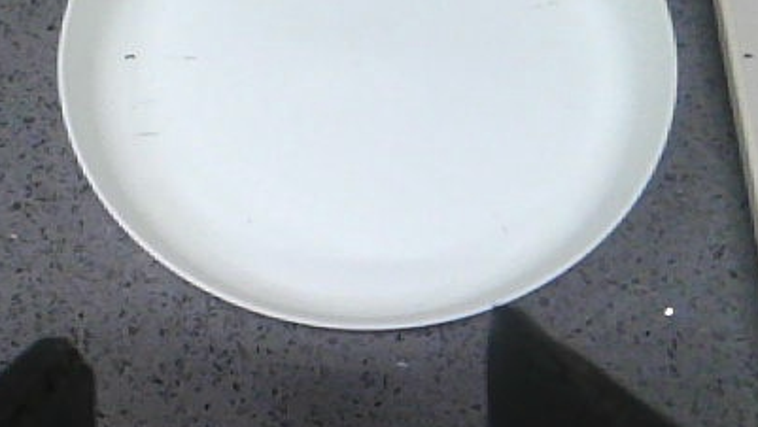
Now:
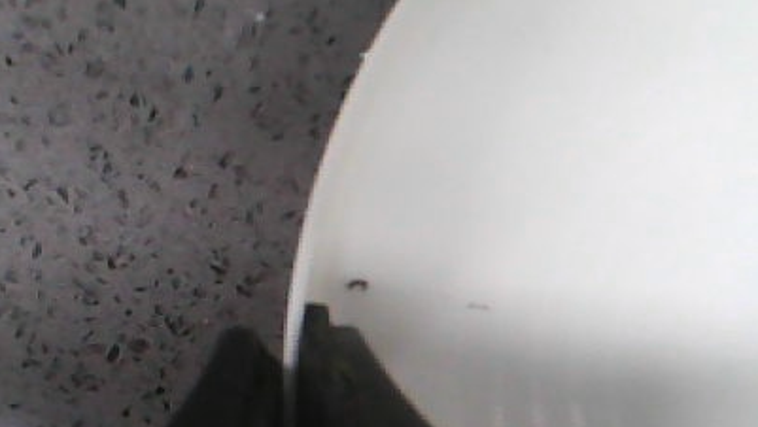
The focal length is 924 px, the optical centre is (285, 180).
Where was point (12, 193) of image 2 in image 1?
out of view
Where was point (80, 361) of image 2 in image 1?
out of view
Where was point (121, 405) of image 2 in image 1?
[19, 150]
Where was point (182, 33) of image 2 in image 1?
out of view
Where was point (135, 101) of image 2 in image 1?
out of view
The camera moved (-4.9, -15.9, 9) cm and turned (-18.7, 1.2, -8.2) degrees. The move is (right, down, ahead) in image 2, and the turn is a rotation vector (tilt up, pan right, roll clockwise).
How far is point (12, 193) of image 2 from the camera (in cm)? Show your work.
In image 1: out of view, so can't triangulate
Depth ≈ 18.6 cm
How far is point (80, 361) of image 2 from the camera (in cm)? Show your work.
In image 1: out of view, so can't triangulate
Depth ≈ 18.2 cm
